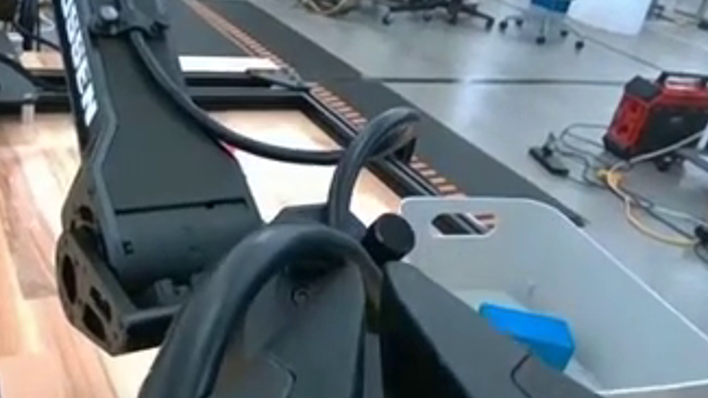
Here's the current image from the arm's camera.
Operator: Estimate the real-world distance between the spot at (667, 88) and the spot at (157, 138). Use mm. Just the number.
Robot: 3648
Operator: Estimate the real-world distance between the spot at (591, 272) and the spot at (452, 140). Use mm. Just the number.
Robot: 2844
Operator: Estimate the real-world distance between the spot at (205, 214) and the spot at (441, 333). Use mm. Just the number.
Robot: 194
Operator: How far off is the spot at (665, 57) from whoever took this picture? Use mm. Just the number.
Robot: 5095
Operator: How far off is the spot at (441, 333) from whoever took this picture? Use mm. Just the number.
Robot: 80
Operator: distance camera the spot at (667, 88)
Use mm. Just the number.
Robot: 3515
